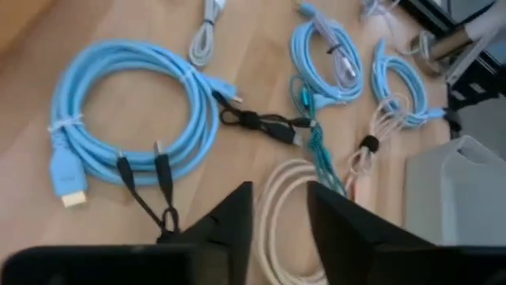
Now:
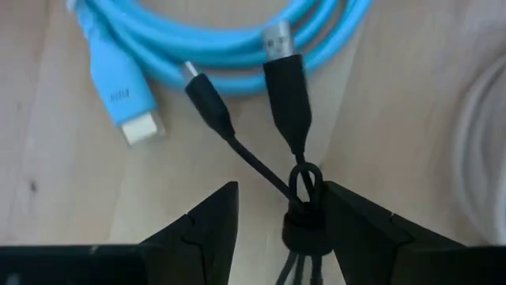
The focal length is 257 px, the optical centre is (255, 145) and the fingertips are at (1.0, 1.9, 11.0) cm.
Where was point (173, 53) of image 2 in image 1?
[105, 160]
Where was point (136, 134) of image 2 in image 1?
[71, 202]
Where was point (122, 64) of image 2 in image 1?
[74, 162]
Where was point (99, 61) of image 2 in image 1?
[59, 159]
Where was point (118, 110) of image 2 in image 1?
[63, 187]
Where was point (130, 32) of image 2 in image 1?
[81, 147]
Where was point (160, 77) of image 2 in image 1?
[93, 173]
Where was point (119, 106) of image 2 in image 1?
[65, 184]
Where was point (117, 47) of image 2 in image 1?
[73, 153]
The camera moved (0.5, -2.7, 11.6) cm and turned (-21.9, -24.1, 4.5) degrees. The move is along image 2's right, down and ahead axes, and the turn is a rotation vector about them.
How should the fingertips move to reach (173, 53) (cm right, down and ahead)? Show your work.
Match in image 1: (105, 160)
Lens distortion: small
With the camera's turn undone = (105, 160) rotated by (21.9, 24.1, -4.5) degrees = (223, 69)
Shift in x = 223 - 173 = 50 px
Pixels from centre = 223 - 255 = -32 px
Depth = (focal length * move right - pixels from centre * move ahead) / shift = (257 * 0.5 - (-32) * 11.6) / 50 = (128.5 - (-371.2)) / 50 = 499.7 / 50 = 10.0 cm
Right of the camera = (x - centre x) * depth / focal length = (173 - 255) * 10.0 / 257 = -3.2 cm
Down from the camera = (y - centre y) * depth / focal length = (53 - 145) * 10.0 / 257 = -3.6 cm
Offset = (right, down, depth) - fingertips = (-3.2, -3.6, 10.0) - (1.0, 1.9, 11.0) = (-4.2, -5.5, -1.0) cm
Would the fingertips close on that exact spot? no
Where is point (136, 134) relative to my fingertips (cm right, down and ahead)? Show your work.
Match in image 1: (71, 202)
Lens distortion: small
With the camera's turn undone = (71, 202) rotated by (21.9, 24.1, -4.5) degrees = (205, 108)
Shift in x = 205 - 136 = 69 px
Pixels from centre = 205 - 255 = -50 px
Depth = (focal length * move right - pixels from centre * move ahead) / shift = (257 * 0.5 - (-50) * 11.6) / 69 = (128.5 - (-580)) / 69 = 708.5 / 69 = 10.3 cm
Right of the camera = (x - centre x) * depth / focal length = (136 - 255) * 10.3 / 257 = -4.8 cm
Down from the camera = (y - centre y) * depth / focal length = (134 - 145) * 10.3 / 257 = -0.4 cm
Offset = (right, down, depth) - fingertips = (-4.8, -0.4, 10.3) - (1.0, 1.9, 11.0) = (-5.8, -2.3, -0.7) cm
Would the fingertips close on that exact spot? no
